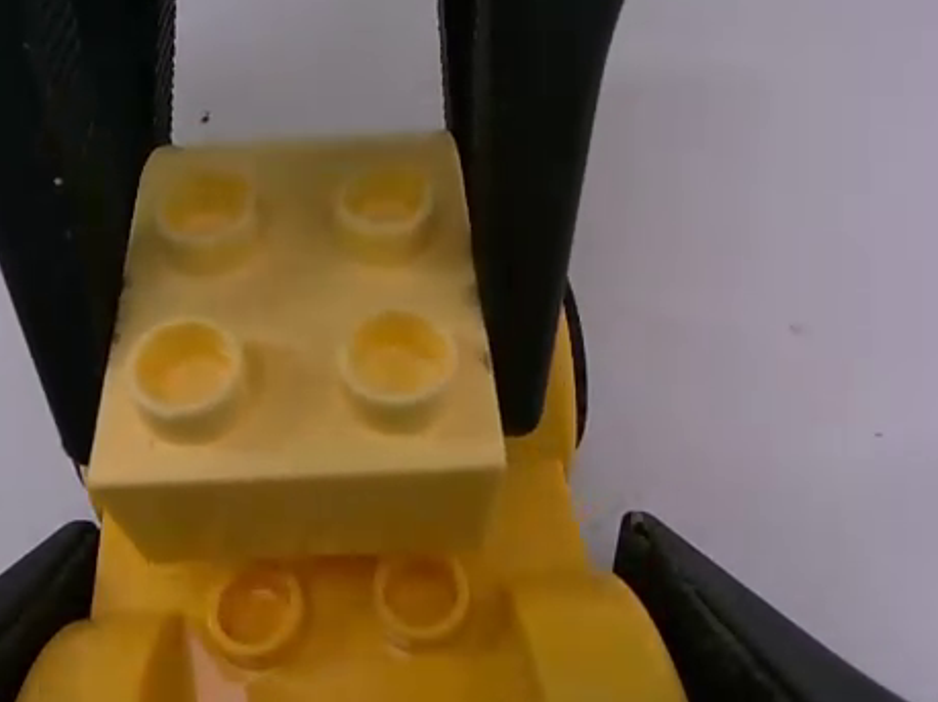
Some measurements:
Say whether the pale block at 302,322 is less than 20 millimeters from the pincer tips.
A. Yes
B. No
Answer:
B
